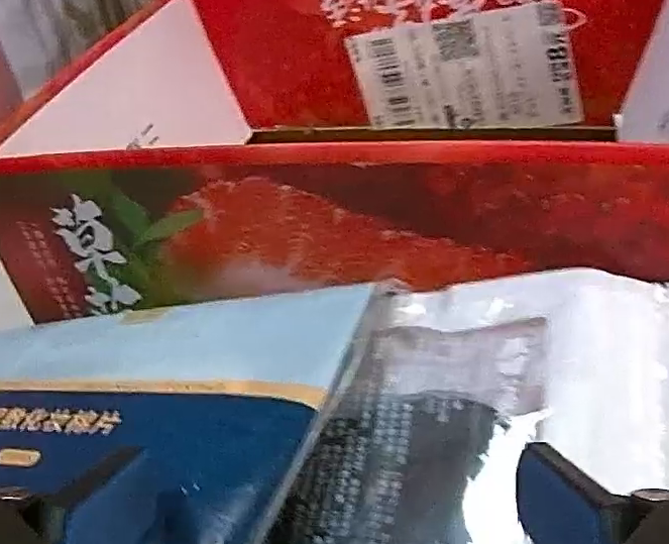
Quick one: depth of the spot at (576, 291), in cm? 24.2 centimetres.
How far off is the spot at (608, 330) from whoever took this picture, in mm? 228 millimetres.
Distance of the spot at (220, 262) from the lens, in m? 0.303 metres.
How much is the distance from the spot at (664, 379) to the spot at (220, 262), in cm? 17.6 centimetres.
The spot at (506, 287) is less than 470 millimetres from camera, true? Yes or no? Yes.
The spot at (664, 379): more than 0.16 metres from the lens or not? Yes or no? Yes.
